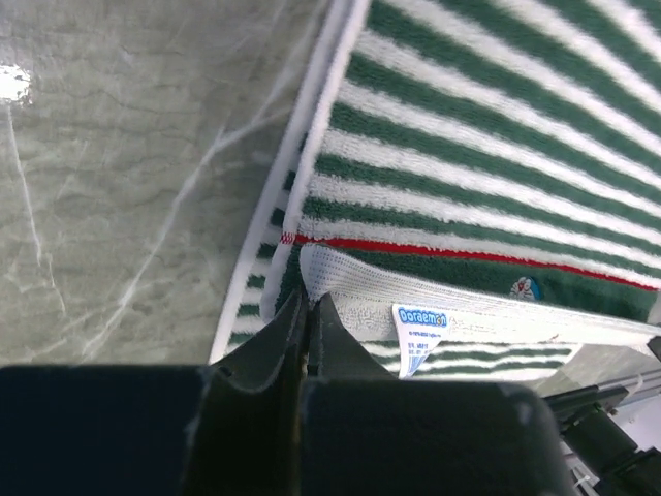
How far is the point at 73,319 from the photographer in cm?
15.5

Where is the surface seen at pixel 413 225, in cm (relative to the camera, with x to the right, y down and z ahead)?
(4.0, -1.2, 18.9)

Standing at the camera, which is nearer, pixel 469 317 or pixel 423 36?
pixel 423 36

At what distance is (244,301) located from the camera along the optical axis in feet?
0.596

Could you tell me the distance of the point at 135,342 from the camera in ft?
0.570

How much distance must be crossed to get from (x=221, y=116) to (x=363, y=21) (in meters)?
0.056

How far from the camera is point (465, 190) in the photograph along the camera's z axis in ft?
0.631

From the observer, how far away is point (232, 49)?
0.403 ft

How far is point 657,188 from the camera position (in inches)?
10.41

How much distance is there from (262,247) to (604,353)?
17.61 inches

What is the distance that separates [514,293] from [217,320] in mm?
181

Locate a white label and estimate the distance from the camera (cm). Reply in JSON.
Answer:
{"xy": [418, 331], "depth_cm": 19.7}

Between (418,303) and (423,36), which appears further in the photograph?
(418,303)

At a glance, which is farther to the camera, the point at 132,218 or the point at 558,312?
the point at 558,312

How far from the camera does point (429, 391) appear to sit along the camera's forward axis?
3.3 centimetres

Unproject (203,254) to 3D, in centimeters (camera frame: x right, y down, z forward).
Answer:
(-5.0, 0.2, 16.2)

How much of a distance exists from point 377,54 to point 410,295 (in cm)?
10.0

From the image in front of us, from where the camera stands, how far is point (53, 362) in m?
0.163
